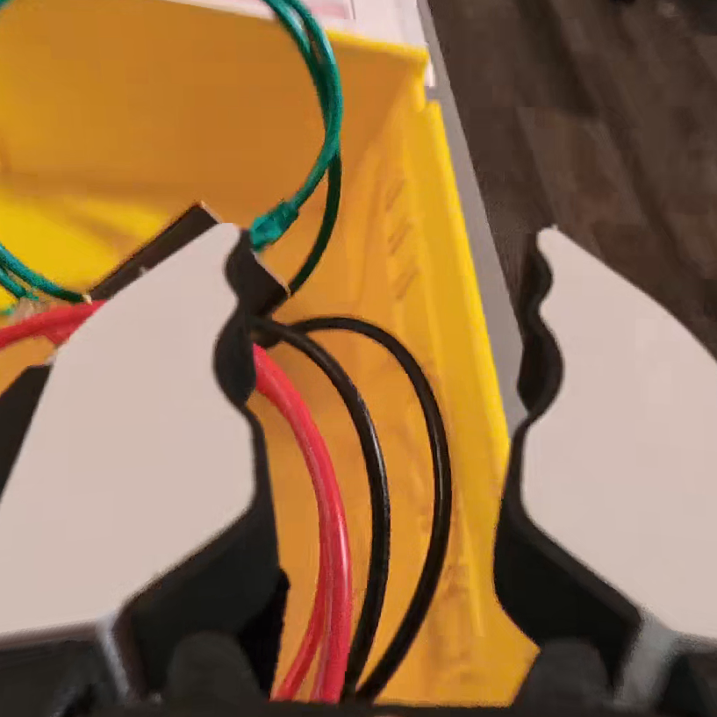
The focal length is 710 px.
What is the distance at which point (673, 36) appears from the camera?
203.7 cm

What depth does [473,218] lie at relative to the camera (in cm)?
39.8

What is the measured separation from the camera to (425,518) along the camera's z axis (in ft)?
0.796

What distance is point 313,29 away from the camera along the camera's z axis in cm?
27.5

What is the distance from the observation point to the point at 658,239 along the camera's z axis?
1.542 meters

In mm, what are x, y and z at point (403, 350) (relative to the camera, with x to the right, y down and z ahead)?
(16, -5, 248)

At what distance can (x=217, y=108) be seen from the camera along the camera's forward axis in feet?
1.012

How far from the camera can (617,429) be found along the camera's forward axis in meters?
0.085

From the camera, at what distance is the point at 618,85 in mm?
1815

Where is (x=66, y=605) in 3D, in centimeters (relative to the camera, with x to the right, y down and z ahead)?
(-2.6, 2.1, 6.9)

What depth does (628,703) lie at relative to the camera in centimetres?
7.1
